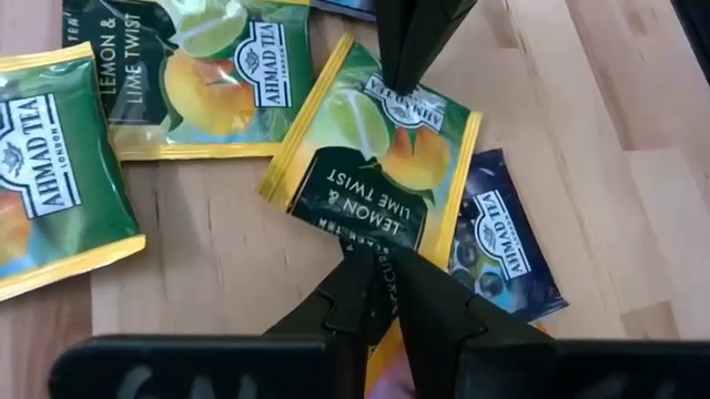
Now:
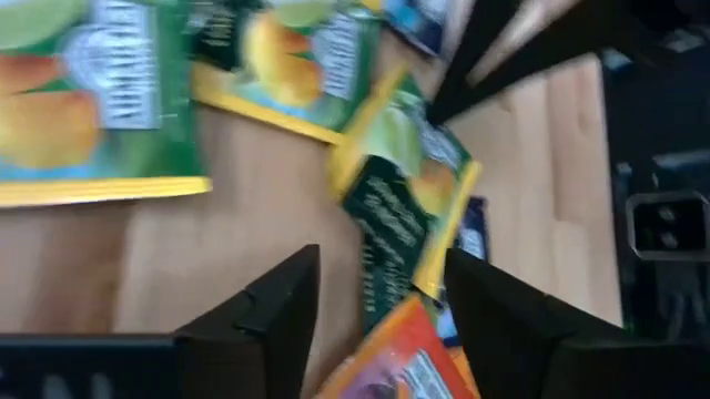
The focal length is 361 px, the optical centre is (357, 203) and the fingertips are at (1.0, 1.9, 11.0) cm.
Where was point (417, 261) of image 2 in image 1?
[417, 244]
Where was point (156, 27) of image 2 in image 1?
[56, 111]
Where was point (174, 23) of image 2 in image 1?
[76, 101]
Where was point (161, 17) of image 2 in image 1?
[58, 101]
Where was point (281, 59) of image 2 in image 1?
[203, 92]
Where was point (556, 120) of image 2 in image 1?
[590, 33]
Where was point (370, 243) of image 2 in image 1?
[347, 242]
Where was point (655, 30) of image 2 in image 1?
out of view
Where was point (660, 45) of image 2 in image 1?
out of view
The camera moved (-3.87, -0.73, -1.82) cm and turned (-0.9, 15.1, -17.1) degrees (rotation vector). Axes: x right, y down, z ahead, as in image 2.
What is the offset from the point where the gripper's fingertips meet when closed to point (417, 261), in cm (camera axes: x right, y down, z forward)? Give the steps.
Same point in image 1: (417, 244)
Lens distortion: small
With the camera's turn undone = (417, 244) rotated by (0.9, -15.1, 17.1) degrees = (309, 240)
Parallax in x = 309 - 417 = -108 px
Pixels from centre = 309 - 357 = -48 px
Depth = (focal length * move right - pixels from centre * move ahead) / parallax = (361 * (-3.87) - (-48) * (-1.82)) / (-108) = (-1397.07 - 87.36) / (-108) = -1484.43 / (-108) = 13.7 cm
Right of the camera = (x - centre x) * depth / focal length = (417 - 357) * 13.7 / 361 = 2.3 cm
Down from the camera = (y - centre y) * depth / focal length = (261 - 203) * 13.7 / 361 = 2.2 cm
From the fingertips = (right, down, depth) - fingertips = (2.3, 2.2, 13.7) - (1.0, 1.9, 11.0) = (1.3, 0.3, 2.7) cm
Is that point where the fingertips would close? no
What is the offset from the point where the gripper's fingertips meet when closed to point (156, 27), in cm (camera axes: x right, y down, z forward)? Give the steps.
Same point in image 1: (56, 111)
Lens distortion: small
With the camera's turn undone = (56, 111) rotated by (0.9, -15.1, 17.1) degrees = (-96, -54)
Parallax in x = -96 - 156 = -252 px
Pixels from centre = -96 - 357 = -453 px
Depth = (focal length * move right - pixels from centre * move ahead) / parallax = (361 * (-3.87) - (-453) * (-1.82)) / (-252) = (-1397.07 - 824.46) / (-252) = -2221.53 / (-252) = 8.8 cm
Right of the camera = (x - centre x) * depth / focal length = (156 - 357) * 8.8 / 361 = -4.9 cm
Down from the camera = (y - centre y) * depth / focal length = (27 - 203) * 8.8 / 361 = -4.3 cm
From the fingertips = (right, down, depth) - fingertips = (-4.9, -4.3, 8.8) - (1.0, 1.9, 11.0) = (-5.9, -6.2, -2.2) cm
Is that point where the fingertips would close? no
